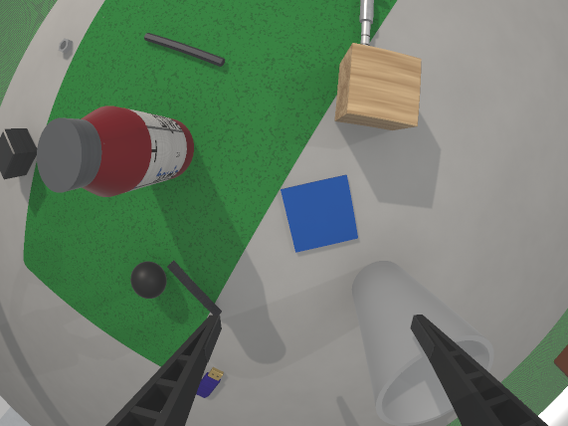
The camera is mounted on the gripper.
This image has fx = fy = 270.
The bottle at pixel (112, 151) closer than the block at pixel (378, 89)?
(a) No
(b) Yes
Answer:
(b)
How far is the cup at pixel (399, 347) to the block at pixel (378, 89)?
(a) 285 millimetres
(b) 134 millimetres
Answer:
(b)
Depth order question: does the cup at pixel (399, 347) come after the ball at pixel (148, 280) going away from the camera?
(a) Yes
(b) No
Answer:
(b)
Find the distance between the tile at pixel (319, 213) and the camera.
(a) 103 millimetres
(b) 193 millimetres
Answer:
(b)
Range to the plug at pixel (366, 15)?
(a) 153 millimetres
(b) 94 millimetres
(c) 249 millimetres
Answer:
(a)
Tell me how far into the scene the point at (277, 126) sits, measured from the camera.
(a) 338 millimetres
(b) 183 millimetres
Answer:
(b)
